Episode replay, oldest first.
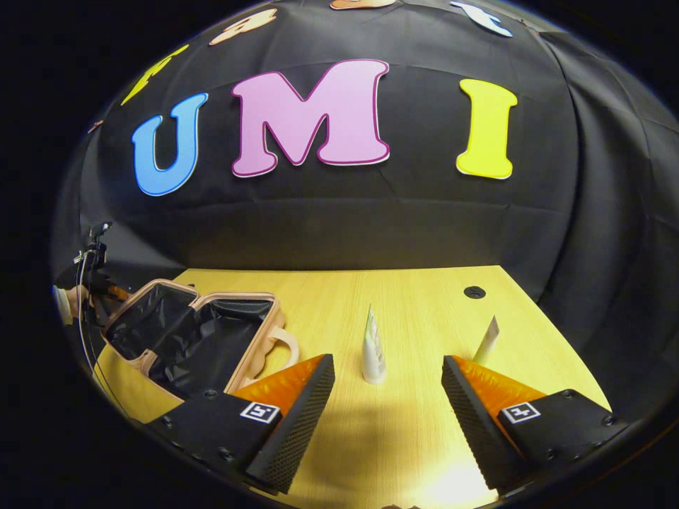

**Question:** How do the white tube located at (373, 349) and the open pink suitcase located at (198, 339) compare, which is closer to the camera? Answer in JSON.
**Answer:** {"result": "white tube"}

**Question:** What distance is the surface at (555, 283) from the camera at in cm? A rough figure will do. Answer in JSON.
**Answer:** {"result_cm": 51}

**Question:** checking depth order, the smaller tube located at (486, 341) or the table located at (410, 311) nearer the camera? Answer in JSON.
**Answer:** {"result": "smaller tube"}

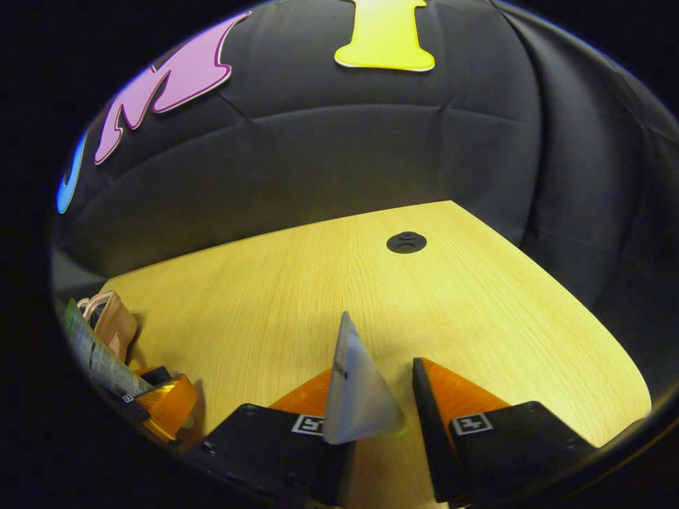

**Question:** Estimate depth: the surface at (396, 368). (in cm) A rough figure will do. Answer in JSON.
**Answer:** {"result_cm": 15}

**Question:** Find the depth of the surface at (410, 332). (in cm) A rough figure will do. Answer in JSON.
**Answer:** {"result_cm": 18}

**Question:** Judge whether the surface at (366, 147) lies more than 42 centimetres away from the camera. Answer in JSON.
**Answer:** {"result": false}

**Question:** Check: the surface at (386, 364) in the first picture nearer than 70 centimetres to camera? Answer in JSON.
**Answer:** {"result": true}

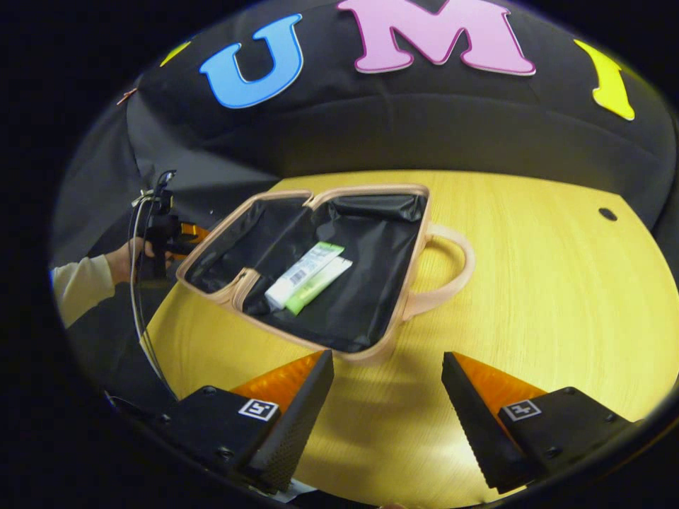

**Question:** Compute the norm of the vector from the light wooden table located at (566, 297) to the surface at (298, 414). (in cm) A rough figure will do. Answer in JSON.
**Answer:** {"result_cm": 35}

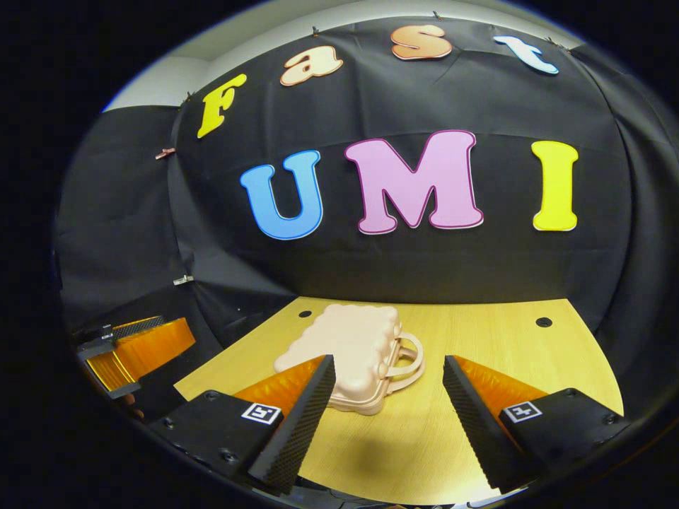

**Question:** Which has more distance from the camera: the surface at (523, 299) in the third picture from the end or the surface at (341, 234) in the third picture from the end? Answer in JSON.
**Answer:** {"result": "surface at (341, 234) in the third picture from the end"}

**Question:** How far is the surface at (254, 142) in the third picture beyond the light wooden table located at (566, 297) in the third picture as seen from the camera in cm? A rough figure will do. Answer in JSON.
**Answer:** {"result_cm": 40}

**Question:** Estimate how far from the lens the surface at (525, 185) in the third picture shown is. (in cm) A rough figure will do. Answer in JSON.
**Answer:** {"result_cm": 39}

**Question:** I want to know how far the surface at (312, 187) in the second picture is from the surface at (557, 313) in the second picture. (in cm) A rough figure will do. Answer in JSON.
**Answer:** {"result_cm": 40}

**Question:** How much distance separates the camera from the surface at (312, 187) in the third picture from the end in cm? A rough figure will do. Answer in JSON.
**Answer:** {"result_cm": 37}

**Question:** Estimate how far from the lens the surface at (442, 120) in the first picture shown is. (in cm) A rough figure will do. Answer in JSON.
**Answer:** {"result_cm": 38}

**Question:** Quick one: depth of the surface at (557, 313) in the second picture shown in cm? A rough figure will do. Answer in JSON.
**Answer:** {"result_cm": 14}

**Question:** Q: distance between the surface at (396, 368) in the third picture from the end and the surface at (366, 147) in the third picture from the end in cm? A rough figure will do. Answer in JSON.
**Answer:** {"result_cm": 35}

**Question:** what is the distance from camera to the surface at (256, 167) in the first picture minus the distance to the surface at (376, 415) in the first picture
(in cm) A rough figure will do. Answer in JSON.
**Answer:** {"result_cm": 24}

